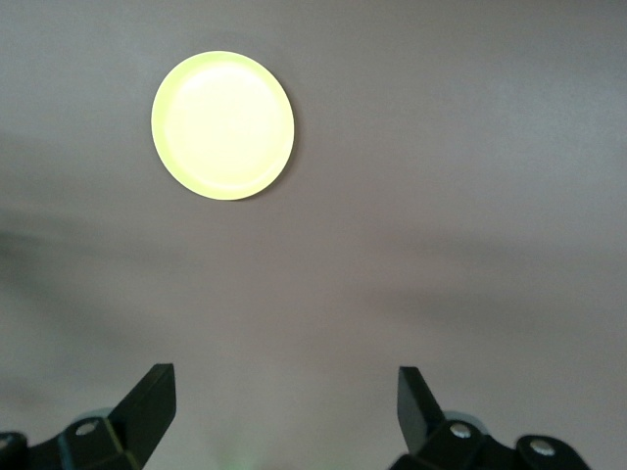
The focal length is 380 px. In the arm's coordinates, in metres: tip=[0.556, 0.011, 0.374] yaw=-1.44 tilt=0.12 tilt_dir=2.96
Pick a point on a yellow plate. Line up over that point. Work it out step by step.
Yellow plate: at (223, 126)
Going straight down, the gripper lands at: (315, 218)
Gap right in the picture ≈ -0.119 m
Gap up in the picture ≈ 0.126 m
Picture right, in the arm's axes = (cos(yaw), sin(yaw)) = (cos(-1.44), sin(-1.44)) = (0.130, -0.991)
Picture up, in the arm's axes = (-sin(yaw), cos(yaw)) = (0.991, 0.130)
Move = gap right × picture right + gap up × picture up = -0.119 × (0.130, -0.991) + 0.126 × (0.991, 0.130) = (0.109, 0.134) m
New position = tip + move = (0.556, 0.011) + (0.109, 0.134) = (0.665, 0.145) m
Distance to move = √(0.109² + 0.134²) = 0.173 m
Lined up before the move (within 0.02 m)? 0.173 ≥ 0.02, so no
